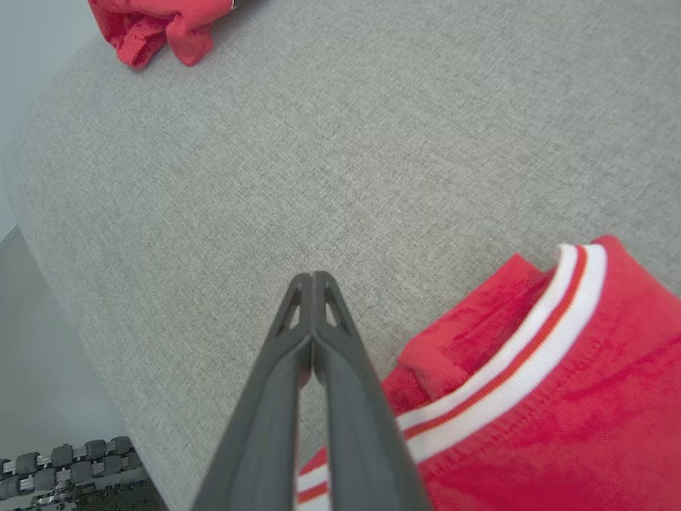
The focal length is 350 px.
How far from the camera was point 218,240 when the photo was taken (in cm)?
18.6

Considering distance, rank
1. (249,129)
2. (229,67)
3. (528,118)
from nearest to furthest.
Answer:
1. (528,118)
2. (249,129)
3. (229,67)

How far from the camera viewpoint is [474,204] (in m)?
0.164

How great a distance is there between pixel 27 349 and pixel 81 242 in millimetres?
567

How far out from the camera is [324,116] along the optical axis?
0.197 metres

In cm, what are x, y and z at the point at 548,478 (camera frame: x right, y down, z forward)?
(6.3, 6.7, 11.1)

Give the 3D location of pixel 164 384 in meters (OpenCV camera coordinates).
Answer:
(-0.093, 0.068, 0.176)

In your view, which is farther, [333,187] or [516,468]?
[333,187]

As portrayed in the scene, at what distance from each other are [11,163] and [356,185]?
314 millimetres

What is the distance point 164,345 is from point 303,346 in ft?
0.449

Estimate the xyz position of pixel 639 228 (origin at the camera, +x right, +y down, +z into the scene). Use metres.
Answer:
(0.118, -0.011, 0.149)

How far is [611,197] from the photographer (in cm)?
15.6

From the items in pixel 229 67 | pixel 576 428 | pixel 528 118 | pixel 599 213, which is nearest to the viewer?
pixel 576 428

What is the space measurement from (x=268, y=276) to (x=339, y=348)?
0.105 metres

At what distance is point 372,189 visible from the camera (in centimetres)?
17.6

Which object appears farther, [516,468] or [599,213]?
[599,213]

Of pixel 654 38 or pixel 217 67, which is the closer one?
pixel 654 38

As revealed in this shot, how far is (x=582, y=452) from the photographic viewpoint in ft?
0.359

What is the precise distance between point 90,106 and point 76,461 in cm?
37.9

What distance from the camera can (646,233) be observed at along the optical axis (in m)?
0.148

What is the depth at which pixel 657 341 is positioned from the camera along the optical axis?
112 millimetres

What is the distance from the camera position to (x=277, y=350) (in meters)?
0.074

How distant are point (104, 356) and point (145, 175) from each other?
0.379 ft
